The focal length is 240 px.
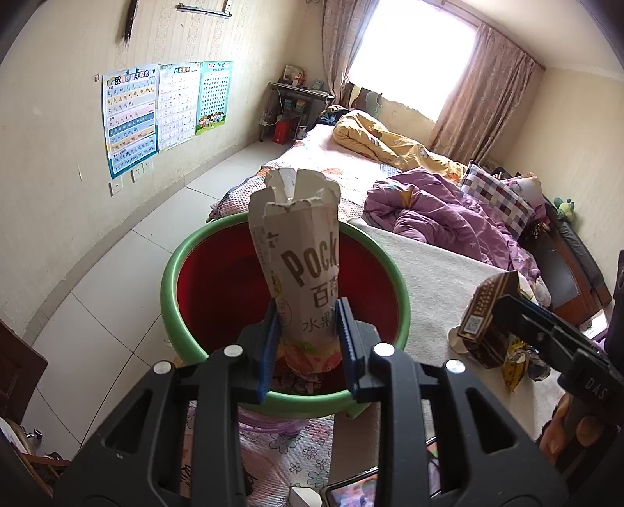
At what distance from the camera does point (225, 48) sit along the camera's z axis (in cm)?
125.0

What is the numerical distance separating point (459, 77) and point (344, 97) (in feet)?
4.59

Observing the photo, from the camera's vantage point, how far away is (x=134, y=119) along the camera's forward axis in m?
0.90

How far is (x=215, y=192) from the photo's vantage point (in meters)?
1.70

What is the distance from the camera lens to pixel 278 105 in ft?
8.06

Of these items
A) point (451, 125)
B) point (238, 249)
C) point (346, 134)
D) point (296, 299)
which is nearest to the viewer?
point (296, 299)

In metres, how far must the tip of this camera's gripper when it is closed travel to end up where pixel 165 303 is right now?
0.11

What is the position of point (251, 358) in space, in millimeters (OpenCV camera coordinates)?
(-21, 40, 76)

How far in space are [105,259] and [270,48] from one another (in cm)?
230.2

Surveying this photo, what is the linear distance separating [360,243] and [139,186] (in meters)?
1.48

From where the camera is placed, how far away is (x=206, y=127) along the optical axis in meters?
1.60

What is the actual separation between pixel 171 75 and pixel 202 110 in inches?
18.73

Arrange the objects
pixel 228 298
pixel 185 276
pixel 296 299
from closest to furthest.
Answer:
pixel 296 299 < pixel 185 276 < pixel 228 298

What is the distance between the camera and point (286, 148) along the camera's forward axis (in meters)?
2.60

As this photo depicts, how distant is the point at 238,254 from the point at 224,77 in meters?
1.84

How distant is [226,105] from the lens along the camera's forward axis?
5.557 ft

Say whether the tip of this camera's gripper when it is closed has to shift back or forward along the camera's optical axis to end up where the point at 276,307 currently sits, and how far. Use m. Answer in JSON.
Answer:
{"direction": "back", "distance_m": 0.024}

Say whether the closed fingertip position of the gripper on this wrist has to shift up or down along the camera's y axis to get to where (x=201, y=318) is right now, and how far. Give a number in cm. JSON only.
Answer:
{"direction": "down", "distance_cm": 5.5}

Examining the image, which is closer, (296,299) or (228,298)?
(296,299)

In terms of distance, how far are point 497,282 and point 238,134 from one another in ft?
8.02

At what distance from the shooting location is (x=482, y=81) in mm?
1681

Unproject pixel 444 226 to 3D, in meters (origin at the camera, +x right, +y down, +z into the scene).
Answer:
(0.556, -0.077, 0.883)

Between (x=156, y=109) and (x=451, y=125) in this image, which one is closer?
(x=156, y=109)

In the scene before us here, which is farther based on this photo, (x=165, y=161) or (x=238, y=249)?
(x=165, y=161)

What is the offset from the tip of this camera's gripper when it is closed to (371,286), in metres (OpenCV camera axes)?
(0.075, 0.017, 0.156)

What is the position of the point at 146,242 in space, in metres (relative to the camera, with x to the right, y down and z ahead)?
(-0.981, -0.011, 1.200)

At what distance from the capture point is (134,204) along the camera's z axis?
119.5 cm
